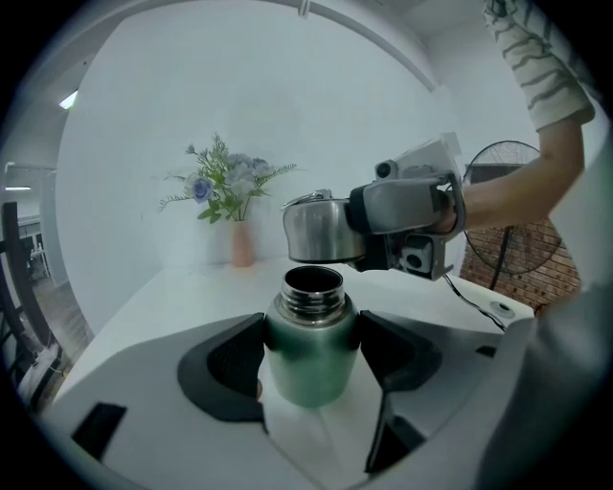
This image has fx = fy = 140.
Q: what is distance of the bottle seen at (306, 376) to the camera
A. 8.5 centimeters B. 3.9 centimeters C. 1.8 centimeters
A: A.
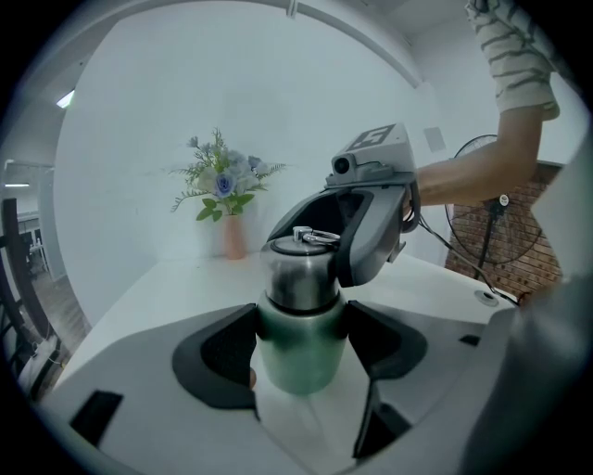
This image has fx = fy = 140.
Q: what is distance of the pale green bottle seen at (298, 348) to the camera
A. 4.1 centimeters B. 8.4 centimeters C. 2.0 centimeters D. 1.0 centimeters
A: B.
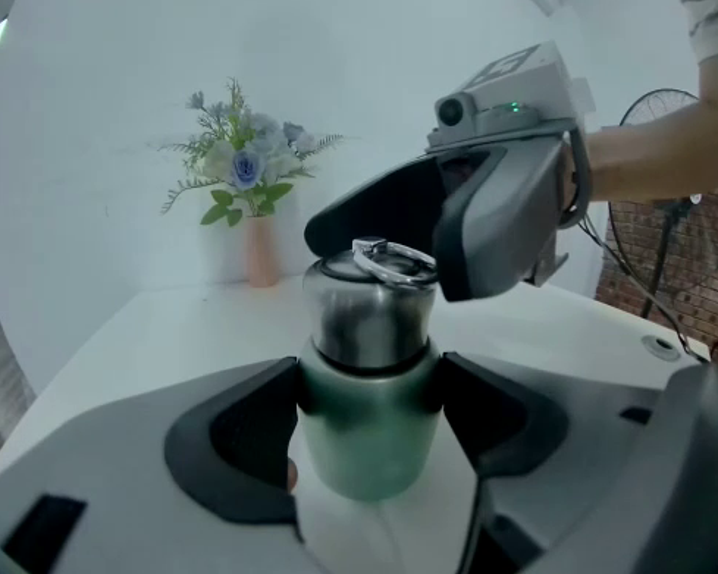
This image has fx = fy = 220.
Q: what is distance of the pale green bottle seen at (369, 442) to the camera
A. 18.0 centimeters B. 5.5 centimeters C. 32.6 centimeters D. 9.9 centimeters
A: D.
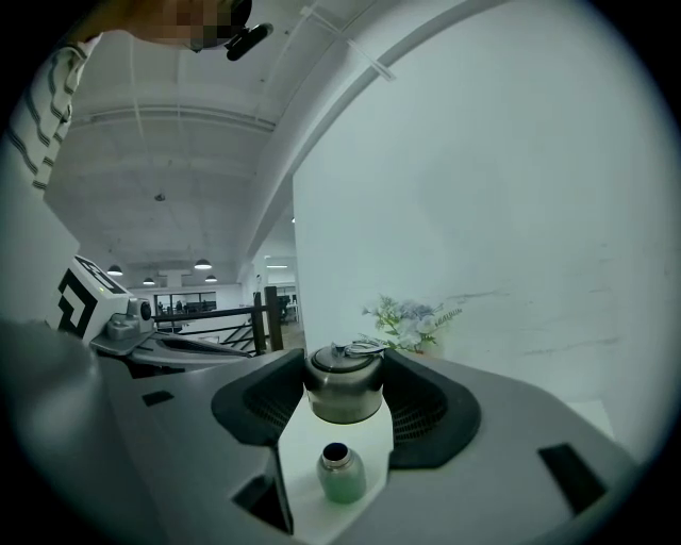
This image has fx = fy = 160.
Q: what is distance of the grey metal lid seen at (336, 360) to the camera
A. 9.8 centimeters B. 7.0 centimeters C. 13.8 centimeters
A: A.
